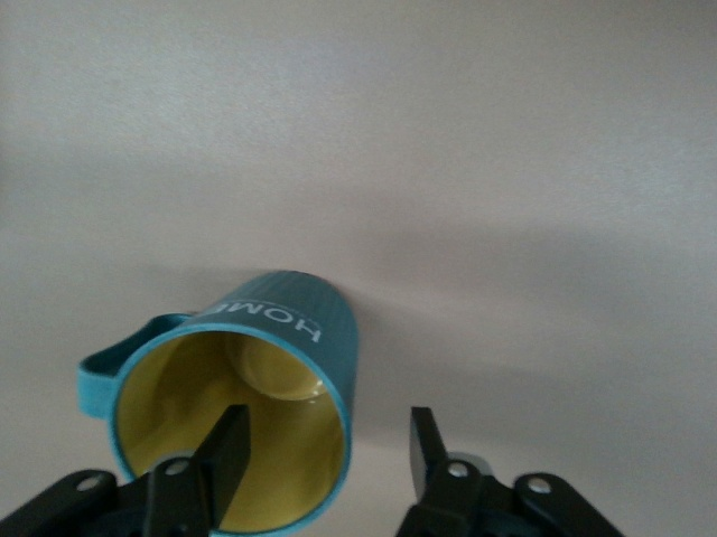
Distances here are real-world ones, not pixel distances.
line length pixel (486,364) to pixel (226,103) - 0.190 m.
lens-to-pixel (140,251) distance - 0.232 m.
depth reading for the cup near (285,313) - 0.155 m.
